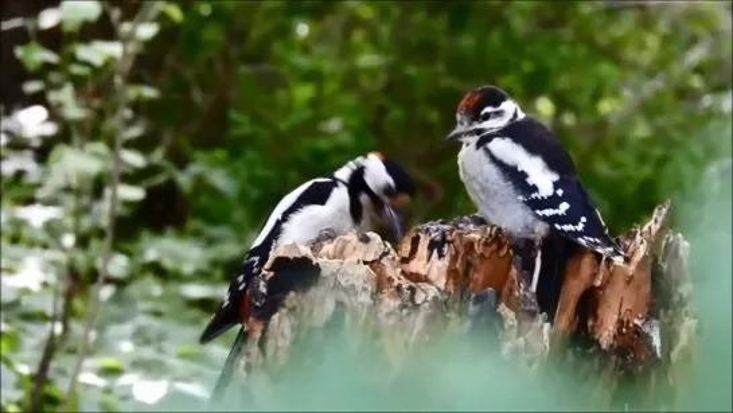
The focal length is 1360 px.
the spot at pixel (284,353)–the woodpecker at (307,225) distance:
7 inches
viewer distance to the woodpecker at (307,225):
34 inches
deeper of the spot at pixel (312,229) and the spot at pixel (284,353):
The spot at pixel (312,229)
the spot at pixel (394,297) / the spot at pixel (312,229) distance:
6 inches
